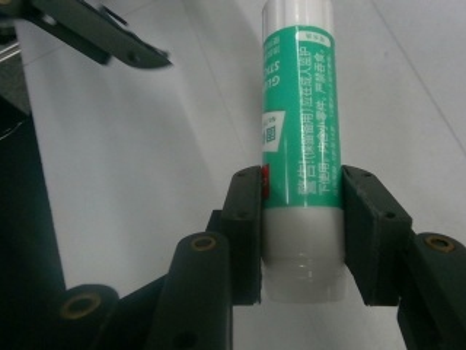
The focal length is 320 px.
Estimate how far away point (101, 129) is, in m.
0.173
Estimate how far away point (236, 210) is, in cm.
7.4
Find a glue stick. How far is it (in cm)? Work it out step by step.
Position in the image: (302, 194)
Edge pixels: (262, 152), (338, 151)
Apparent span = sqrt((338 - 262)^2 + (152 - 151)^2) = 76 px
Real span ≈ 2.0 cm
Distance = focal length * real span / apparent span = 320 * 2.0 / 76 = 8.4 cm
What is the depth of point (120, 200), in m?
0.163
